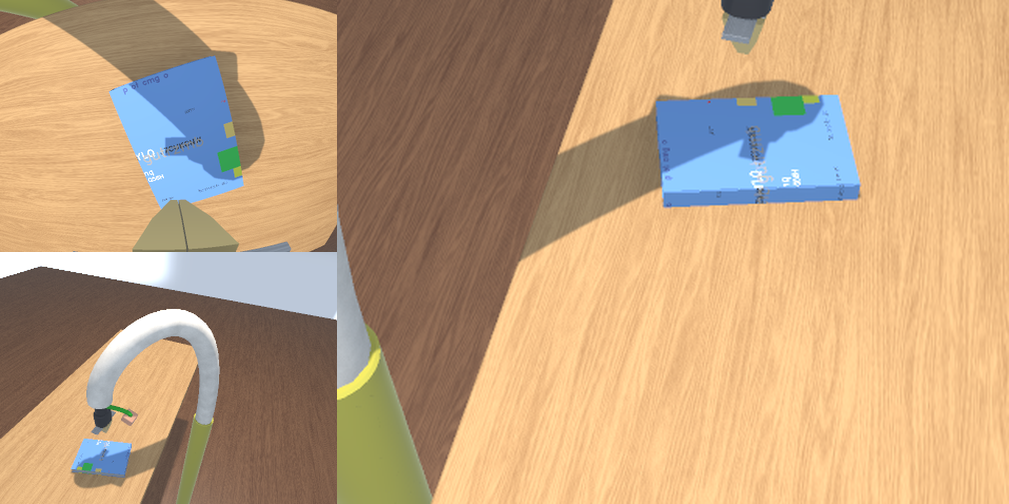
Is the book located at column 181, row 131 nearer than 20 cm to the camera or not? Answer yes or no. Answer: No
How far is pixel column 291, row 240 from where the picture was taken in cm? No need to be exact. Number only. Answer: 37
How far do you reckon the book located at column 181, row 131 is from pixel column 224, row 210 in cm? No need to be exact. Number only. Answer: 18
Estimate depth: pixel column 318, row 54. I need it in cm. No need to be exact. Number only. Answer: 23
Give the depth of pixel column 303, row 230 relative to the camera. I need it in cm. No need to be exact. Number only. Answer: 36
